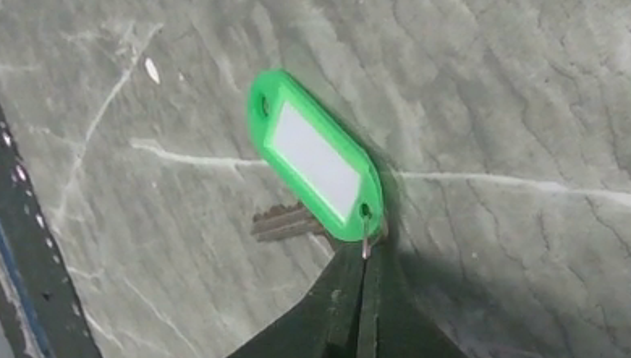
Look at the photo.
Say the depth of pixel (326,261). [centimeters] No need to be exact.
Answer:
17 cm
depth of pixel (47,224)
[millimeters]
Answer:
314 mm
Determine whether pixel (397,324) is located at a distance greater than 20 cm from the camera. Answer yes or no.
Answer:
no
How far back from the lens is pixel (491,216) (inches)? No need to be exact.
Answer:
5 in
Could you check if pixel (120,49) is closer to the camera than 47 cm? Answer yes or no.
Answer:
yes
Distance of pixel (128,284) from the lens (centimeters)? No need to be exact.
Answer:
27 cm
